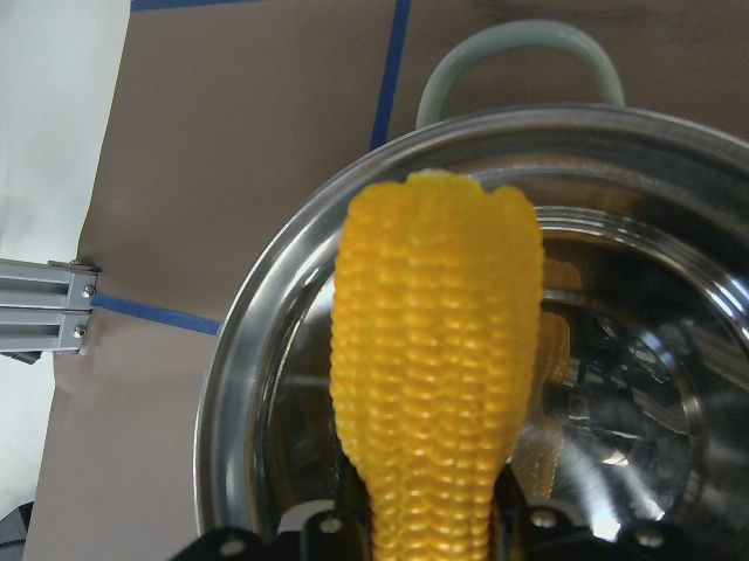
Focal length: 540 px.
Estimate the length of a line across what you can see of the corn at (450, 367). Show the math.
True size ~ 4.8 cm
Endpoints: (332, 363), (531, 371)
Size in the image = sqrt((531 - 332)**2 + (371 - 363)**2) = 199 px
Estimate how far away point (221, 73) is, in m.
0.39
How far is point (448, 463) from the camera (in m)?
0.12
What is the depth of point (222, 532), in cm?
10.7
